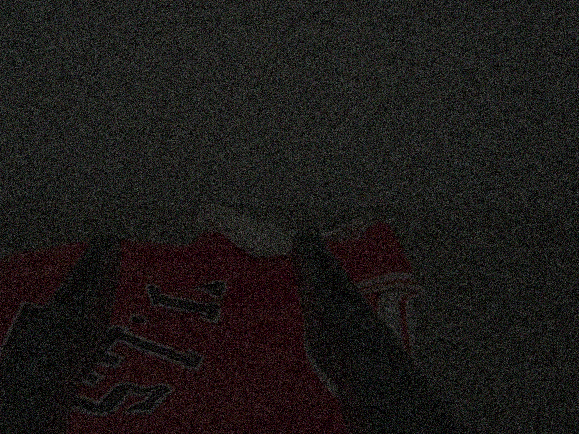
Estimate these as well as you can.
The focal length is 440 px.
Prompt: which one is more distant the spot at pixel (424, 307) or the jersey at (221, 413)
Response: the spot at pixel (424, 307)

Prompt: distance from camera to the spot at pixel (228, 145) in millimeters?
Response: about 638 millimetres

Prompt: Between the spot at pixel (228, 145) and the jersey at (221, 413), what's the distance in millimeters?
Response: about 476 millimetres

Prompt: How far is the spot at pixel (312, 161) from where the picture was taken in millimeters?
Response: about 645 millimetres

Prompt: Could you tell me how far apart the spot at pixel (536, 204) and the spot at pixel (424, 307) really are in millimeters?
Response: about 437 millimetres

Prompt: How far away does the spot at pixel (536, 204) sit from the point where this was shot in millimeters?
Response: about 663 millimetres

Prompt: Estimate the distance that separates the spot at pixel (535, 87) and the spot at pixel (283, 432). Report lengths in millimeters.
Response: about 571 millimetres

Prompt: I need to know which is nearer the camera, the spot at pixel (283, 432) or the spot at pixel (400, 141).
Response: the spot at pixel (283, 432)

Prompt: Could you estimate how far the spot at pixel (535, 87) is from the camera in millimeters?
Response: about 603 millimetres

